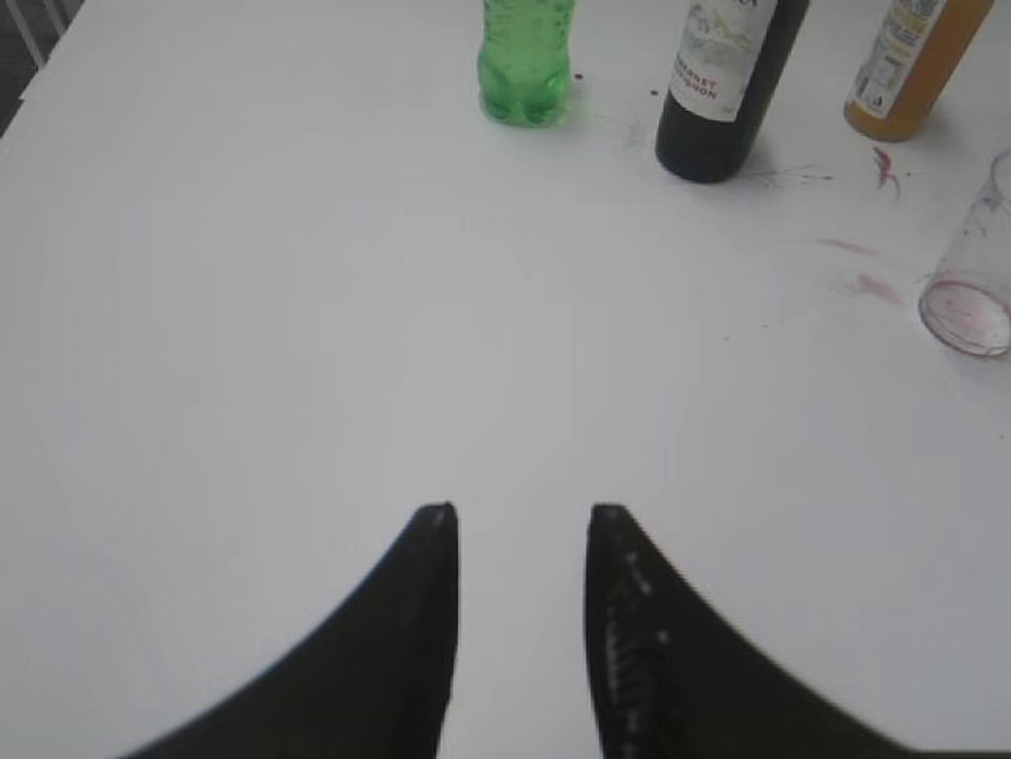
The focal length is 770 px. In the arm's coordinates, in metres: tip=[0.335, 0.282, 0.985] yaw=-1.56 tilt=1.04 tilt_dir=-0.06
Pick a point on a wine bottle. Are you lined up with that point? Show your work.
Wine bottle: at (735, 40)
Going straight down, the gripper lands: below the image
Offset right in the image: about 0.123 m
Offset up in the image: about 0.333 m
Image right, in the arm's axes = (cos(yaw), sin(yaw)) = (cos(-1.56), sin(-1.56)) = (0.011, -1.000)
Image up, in the arm's axes = (-sin(yaw), cos(yaw)) = (1.000, 0.011)
Move = offset right * image right + offset up * image up = 0.123 * (0.011, -1.000) + 0.333 * (1.000, 0.011) = (0.334, -0.119) m
Target = tip + move = (0.335, 0.282) + (0.334, -0.119) = (0.669, 0.163) m
Distance to move = sqrt(0.334^2 + (-0.119)^2) = 0.355 m
Lined up (within 0.02 m)? 0.355 >= 0.02, so no
